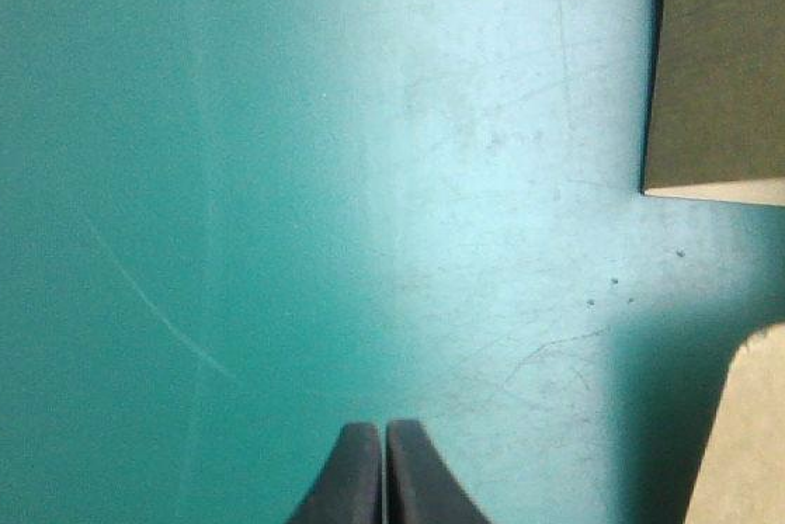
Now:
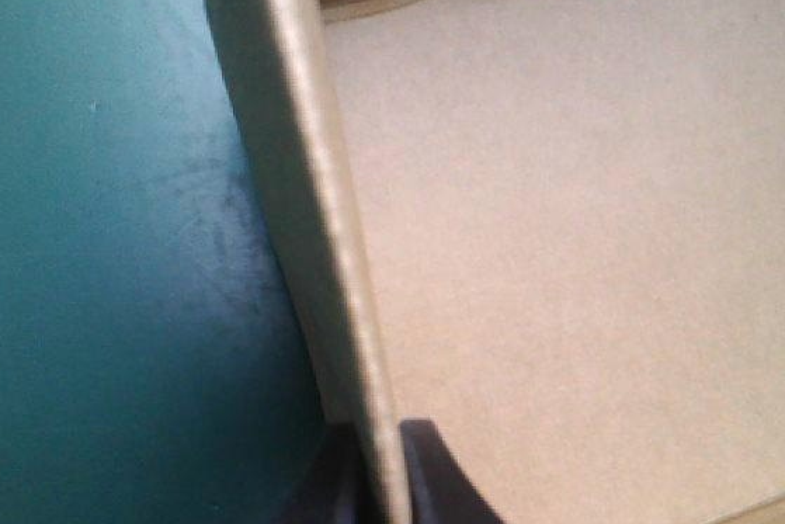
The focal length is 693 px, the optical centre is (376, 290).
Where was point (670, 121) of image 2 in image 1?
out of view
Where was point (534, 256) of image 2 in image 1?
out of view
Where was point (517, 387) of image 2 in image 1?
out of view
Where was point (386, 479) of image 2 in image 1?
moved
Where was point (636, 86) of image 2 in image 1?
out of view
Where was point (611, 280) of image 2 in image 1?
out of view
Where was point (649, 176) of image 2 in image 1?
out of view
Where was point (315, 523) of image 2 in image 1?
on the gripper
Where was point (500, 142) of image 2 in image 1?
out of view
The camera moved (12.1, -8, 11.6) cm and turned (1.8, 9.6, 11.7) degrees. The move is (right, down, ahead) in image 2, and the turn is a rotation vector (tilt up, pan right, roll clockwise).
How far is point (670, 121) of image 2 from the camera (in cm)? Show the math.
Same point in image 1: out of view, so can't triangulate
Depth by eye ≈ 21.3 cm
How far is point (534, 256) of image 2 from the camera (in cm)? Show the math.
Same point in image 1: out of view, so can't triangulate
Depth by eye ≈ 20.6 cm
